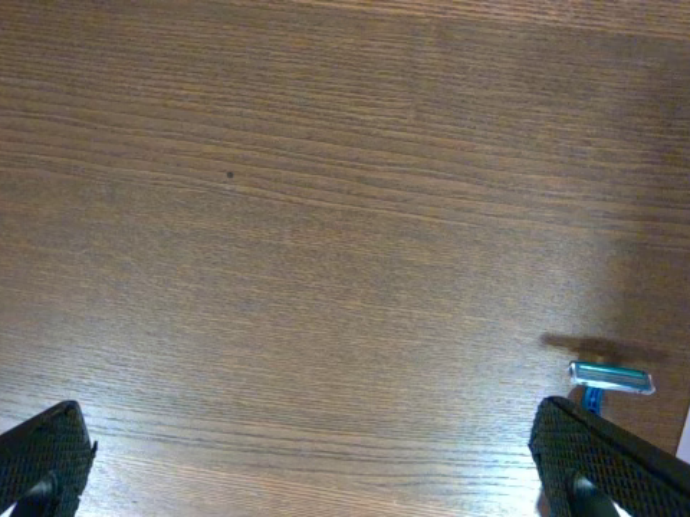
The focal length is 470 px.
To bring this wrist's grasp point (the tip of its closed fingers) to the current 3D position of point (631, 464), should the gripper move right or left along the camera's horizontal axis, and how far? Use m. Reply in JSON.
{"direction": "right", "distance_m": 0.049}

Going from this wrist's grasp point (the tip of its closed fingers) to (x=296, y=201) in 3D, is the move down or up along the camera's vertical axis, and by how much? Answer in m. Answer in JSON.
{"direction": "up", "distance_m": 0.066}

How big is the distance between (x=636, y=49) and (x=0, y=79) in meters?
0.344

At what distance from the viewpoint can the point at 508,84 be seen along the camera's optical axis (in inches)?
9.77

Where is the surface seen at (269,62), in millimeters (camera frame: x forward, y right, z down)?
(248, -41, -106)

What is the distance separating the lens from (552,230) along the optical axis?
10.29 inches

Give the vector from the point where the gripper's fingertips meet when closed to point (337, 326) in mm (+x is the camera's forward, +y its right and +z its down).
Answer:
(179, 2, 6)

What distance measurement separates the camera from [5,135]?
258 mm

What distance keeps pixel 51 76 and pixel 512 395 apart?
1.059 ft

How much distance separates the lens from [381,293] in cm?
27.0

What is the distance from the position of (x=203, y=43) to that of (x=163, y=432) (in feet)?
0.772

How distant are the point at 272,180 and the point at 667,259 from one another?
22.0 cm

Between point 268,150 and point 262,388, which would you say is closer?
point 268,150

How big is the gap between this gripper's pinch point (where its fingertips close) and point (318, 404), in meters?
0.197

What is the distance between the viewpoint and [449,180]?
0.845ft

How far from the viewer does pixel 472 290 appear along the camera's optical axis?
0.881 feet

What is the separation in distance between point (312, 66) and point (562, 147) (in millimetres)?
139

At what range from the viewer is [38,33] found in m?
0.248

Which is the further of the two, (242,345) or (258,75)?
(242,345)

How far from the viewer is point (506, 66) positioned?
246 millimetres

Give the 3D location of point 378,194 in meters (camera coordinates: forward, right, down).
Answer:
(0.260, 0.018, -0.035)

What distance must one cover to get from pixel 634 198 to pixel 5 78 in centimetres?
35.6

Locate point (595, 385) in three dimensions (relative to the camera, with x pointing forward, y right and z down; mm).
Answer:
(258, 134, 68)

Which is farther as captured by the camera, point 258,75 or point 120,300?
point 120,300

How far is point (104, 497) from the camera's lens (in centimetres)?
30.0
